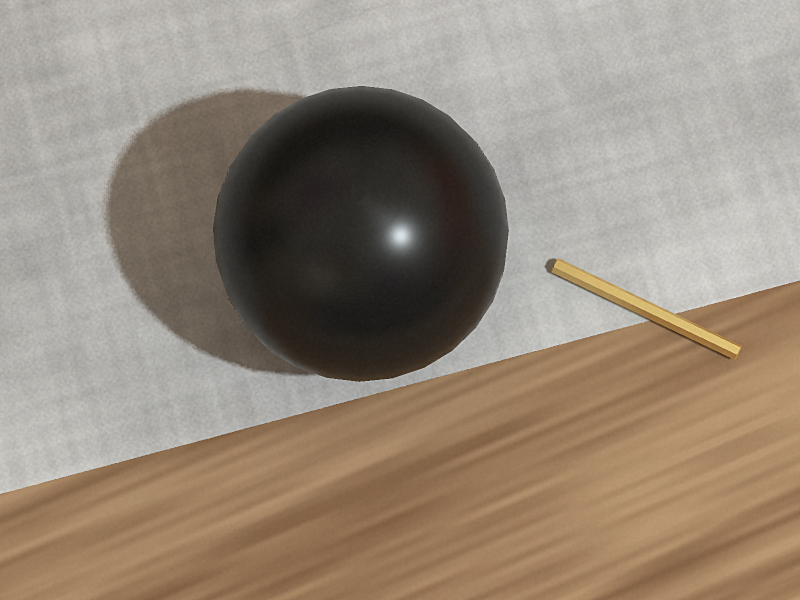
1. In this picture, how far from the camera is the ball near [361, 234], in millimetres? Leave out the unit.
537
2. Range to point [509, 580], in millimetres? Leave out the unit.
585
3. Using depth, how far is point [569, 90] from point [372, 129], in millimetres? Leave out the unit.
84
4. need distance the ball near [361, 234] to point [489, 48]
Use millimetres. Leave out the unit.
97
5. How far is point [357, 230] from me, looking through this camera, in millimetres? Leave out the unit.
537
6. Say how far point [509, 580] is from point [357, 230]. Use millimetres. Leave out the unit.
99
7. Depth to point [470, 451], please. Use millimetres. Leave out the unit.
592
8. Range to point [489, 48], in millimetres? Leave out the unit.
616
